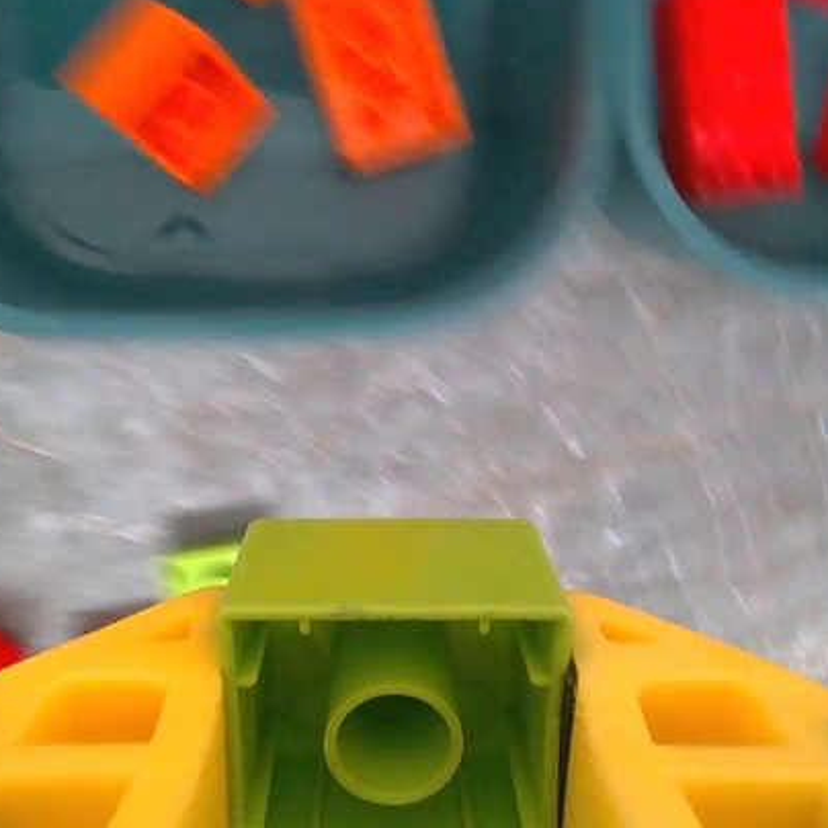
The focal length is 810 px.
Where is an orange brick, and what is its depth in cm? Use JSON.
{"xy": [361, 7], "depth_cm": 21.0}
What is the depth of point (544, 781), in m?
0.072
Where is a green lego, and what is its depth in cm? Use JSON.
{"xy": [392, 652], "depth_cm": 7.6}
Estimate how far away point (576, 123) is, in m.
0.180
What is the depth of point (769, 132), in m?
0.227
